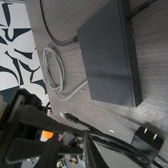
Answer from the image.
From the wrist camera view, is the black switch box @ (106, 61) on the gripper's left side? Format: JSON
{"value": false}
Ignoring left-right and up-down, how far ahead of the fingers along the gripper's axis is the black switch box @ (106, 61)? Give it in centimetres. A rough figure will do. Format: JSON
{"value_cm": 11}
